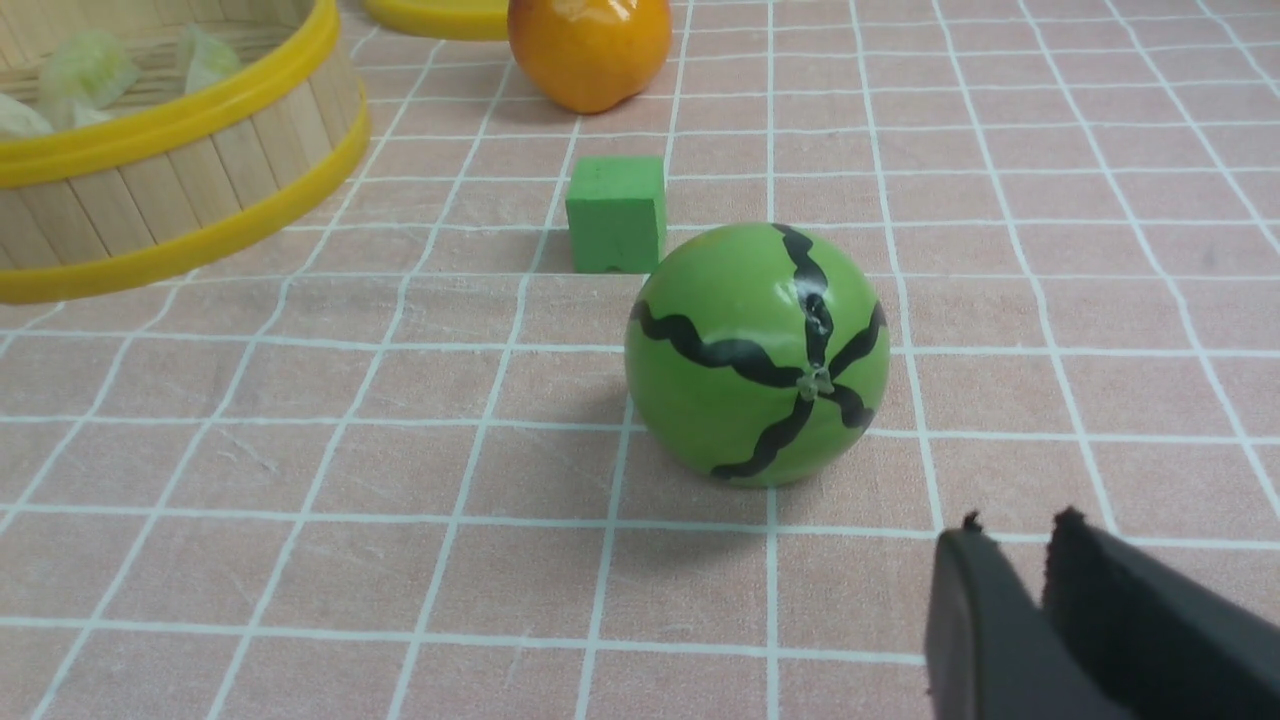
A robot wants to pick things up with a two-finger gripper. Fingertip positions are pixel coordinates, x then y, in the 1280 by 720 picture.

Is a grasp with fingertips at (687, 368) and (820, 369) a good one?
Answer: No

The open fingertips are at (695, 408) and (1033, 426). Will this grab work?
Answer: No

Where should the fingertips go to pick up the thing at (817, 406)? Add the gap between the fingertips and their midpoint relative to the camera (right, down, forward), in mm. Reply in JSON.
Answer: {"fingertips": [[601, 355], [912, 362]], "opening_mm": 86, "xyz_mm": [26, -5, 252]}

